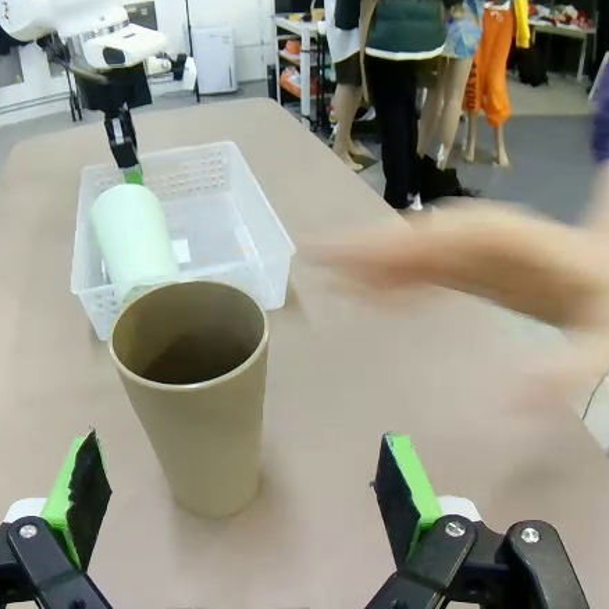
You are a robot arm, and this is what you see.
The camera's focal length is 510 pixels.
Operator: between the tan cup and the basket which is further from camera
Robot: the basket
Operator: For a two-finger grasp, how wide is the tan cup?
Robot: about 7.3 centimeters
